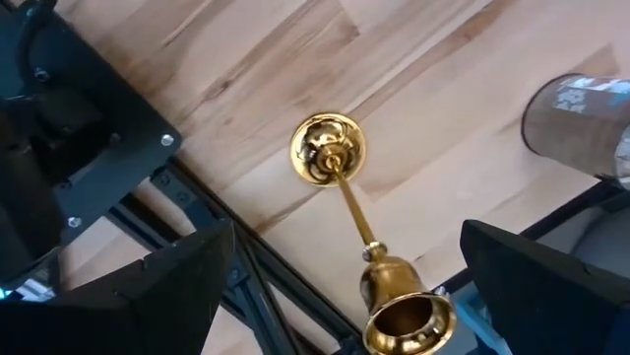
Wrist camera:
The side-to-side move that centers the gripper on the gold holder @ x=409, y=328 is 24 mm to the right.
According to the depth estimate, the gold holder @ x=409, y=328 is 116 mm from the camera.
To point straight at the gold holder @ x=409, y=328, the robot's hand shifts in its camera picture down.
